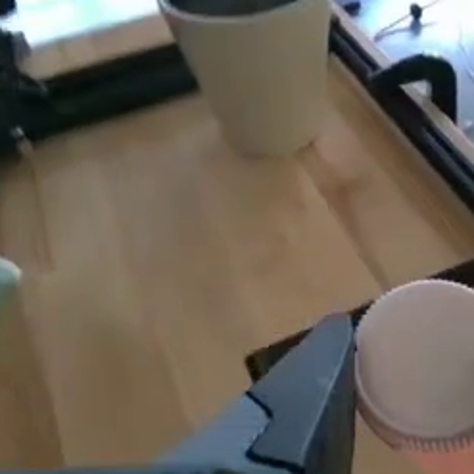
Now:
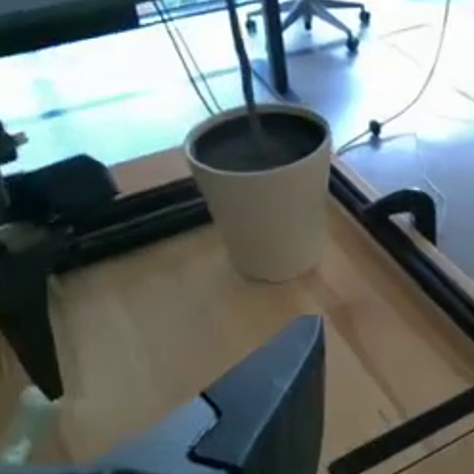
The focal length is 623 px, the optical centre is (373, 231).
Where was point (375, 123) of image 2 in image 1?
[416, 7]
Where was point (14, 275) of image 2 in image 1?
moved
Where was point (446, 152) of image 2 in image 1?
out of view
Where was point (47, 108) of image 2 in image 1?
out of view
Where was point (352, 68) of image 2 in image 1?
out of view
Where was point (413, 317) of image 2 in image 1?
[420, 200]
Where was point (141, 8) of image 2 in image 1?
out of view
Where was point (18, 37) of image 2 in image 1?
out of view
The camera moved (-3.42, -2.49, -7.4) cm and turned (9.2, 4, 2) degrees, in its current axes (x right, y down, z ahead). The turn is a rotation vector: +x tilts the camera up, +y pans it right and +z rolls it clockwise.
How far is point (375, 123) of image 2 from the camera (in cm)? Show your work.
Same point in image 1: (416, 7)
Lens distortion: small
Corrected for the turn = (416, 7) rotated by (-9.2, -4, -2) degrees = (366, 114)
Disparity in x = 366 − 375 = -9 px, too small to triangulate
Depth by eye ≈ 268.3 cm
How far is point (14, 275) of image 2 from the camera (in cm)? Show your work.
Same point in image 1: it moved, so can't triangulate
Depth by eye ≈ 28.8 cm
